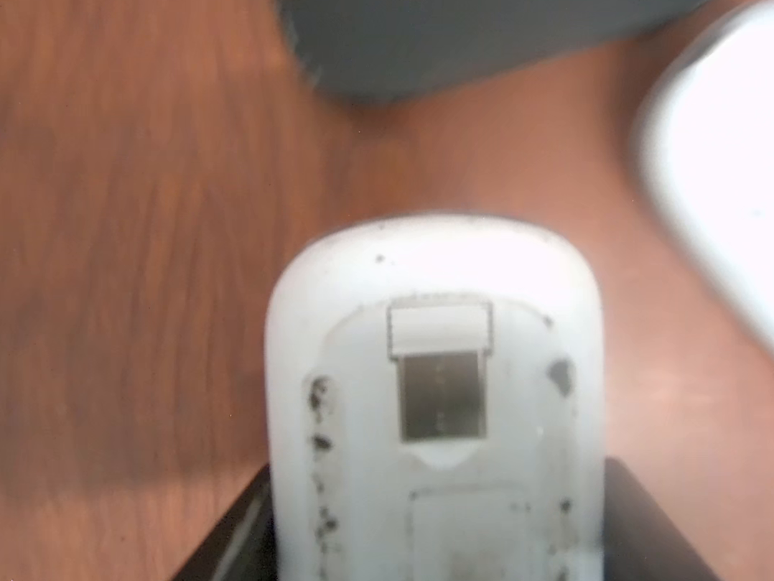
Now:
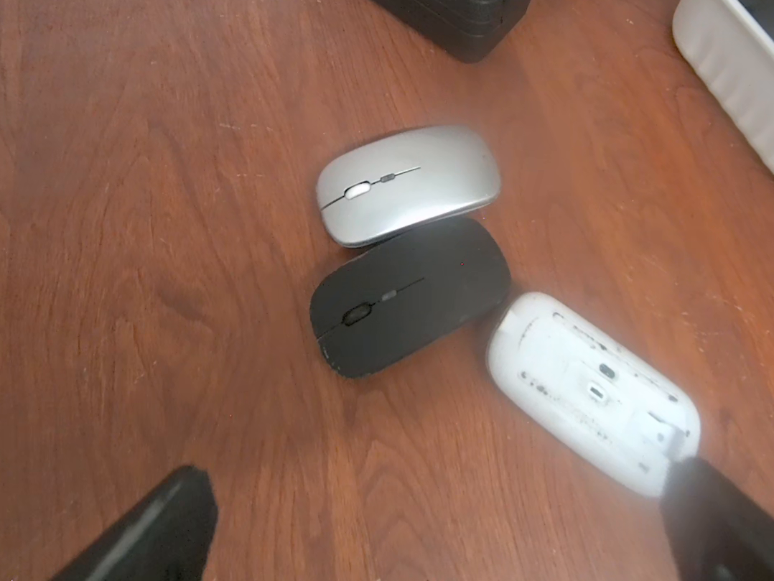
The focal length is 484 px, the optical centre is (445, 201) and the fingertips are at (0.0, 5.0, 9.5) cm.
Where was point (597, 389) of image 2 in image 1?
out of view
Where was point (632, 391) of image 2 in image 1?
out of view
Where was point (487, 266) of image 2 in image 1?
out of view
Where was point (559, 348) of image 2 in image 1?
out of view
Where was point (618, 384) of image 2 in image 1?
out of view
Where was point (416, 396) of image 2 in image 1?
[473, 165]
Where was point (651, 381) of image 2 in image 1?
out of view
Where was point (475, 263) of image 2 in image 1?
out of view
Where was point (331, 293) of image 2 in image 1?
out of view
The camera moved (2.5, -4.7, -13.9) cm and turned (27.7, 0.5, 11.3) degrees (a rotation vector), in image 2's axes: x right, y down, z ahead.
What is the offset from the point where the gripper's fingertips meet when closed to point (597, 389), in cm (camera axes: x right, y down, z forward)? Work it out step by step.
Match in image 1: out of view, so can't triangulate
Depth by eye ≈ 24.1 cm
Right of the camera ≈ 7.6 cm
Down from the camera ≈ 8.8 cm
From the fingertips = (right, down, depth) - fingertips = (7.6, 8.8, 24.1) - (0.0, 5.0, 9.5) = (7.6, 3.8, 14.6) cm
Is that point where the fingertips would close? no
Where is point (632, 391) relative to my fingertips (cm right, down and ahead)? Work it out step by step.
Match in image 1: out of view, so can't triangulate
Depth by eye ≈ 24.2 cm
Right of the camera ≈ 9.4 cm
Down from the camera ≈ 8.9 cm
From the fingertips = (right, down, depth) - fingertips = (9.4, 8.9, 24.2) - (0.0, 5.0, 9.5) = (9.4, 3.9, 14.7) cm
Is that point where the fingertips would close? no
